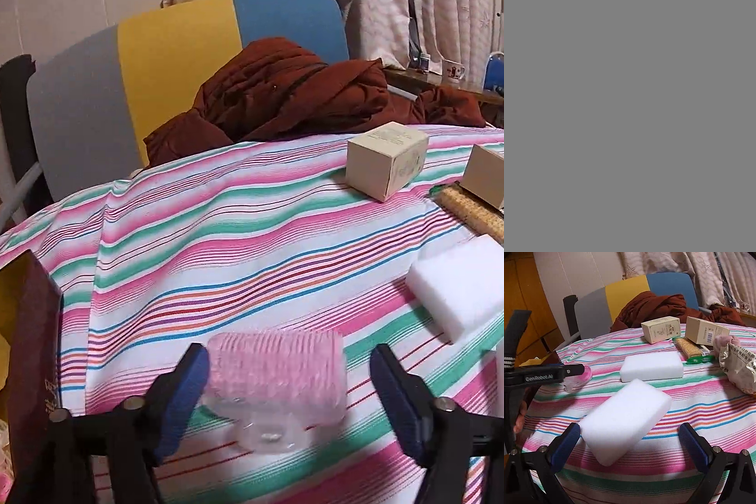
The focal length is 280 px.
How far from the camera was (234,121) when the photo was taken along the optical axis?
39.7 cm

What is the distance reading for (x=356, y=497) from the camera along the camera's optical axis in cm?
8.4

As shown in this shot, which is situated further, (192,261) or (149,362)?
(192,261)

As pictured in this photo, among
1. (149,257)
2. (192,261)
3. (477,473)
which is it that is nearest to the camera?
(477,473)

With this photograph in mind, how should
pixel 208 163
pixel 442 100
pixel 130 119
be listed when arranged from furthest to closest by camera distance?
pixel 130 119 > pixel 442 100 > pixel 208 163

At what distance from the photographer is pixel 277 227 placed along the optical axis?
230mm

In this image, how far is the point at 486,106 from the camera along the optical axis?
80.5 cm

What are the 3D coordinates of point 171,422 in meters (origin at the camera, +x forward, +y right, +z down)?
(0.074, -0.027, 0.053)

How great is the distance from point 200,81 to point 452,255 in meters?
0.829

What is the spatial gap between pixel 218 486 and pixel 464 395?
14.1 centimetres

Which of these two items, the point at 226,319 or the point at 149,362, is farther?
the point at 226,319

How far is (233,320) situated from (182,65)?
824mm

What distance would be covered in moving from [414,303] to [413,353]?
0.129 feet

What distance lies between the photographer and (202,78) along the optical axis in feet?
2.373

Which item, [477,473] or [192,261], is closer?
[477,473]

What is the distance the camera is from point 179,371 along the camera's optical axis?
0.307 ft

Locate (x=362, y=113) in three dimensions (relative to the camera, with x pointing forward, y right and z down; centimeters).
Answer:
(34.1, 15.2, -20.2)

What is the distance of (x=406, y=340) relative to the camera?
0.141 meters

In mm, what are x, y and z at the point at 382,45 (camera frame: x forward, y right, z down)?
(780, 467, -823)

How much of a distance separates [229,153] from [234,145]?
0.115 ft

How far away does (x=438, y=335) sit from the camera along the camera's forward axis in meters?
0.138

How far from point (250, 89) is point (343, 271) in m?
0.333

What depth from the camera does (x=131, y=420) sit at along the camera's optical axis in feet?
0.217
